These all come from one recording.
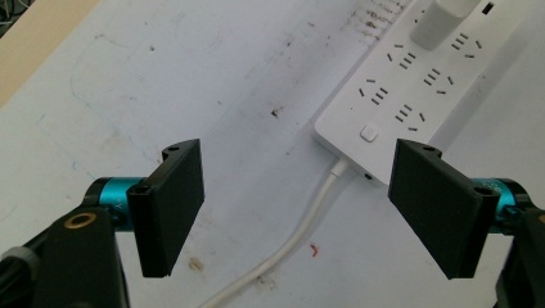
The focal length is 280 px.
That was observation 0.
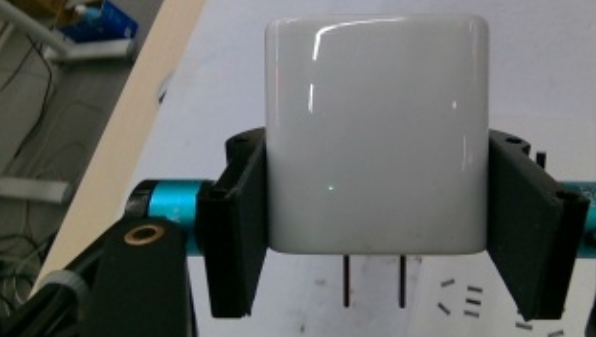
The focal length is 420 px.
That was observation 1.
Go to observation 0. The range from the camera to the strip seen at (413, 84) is 24.4 centimeters.
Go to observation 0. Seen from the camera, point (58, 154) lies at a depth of 29.4 centimeters.
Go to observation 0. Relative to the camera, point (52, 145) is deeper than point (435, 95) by 5.6 centimeters.
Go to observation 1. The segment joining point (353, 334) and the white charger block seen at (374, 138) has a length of 21.9 centimeters.
